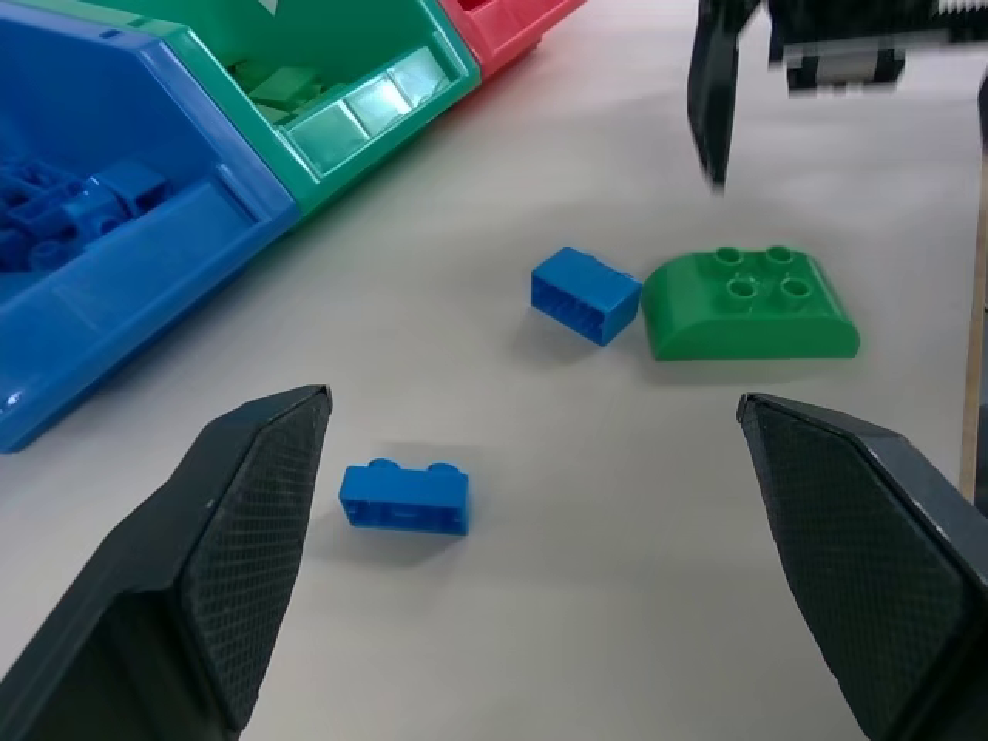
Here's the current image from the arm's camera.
Real-world size check: the blue block at (584,294) or the green block at (726,304), which is smaller?
=> The blue block
To get the green block at (726,304) to the horizontal middle of the wrist-camera image, which way does it need to be moved sideways?
=> Left
How should the green block at (726,304) be displaced, using the camera's left/right, up/down and forward/back directions, so that it sits where the blue block at (584,294) is?
=> Left by 4.1 centimeters, up by 0.5 centimeters, forward by 1.3 centimeters
